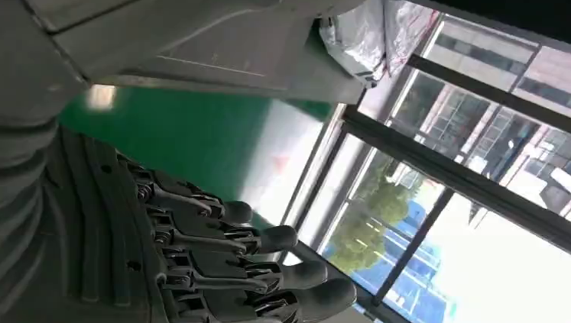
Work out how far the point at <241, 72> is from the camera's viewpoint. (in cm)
The point at <241, 72> sits about 35.1 centimeters away.
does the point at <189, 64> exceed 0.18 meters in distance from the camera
yep
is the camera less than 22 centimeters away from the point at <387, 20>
nope
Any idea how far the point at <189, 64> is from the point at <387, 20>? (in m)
My estimate is 0.327 meters.
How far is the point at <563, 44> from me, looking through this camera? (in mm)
I'd estimate 269 millimeters.
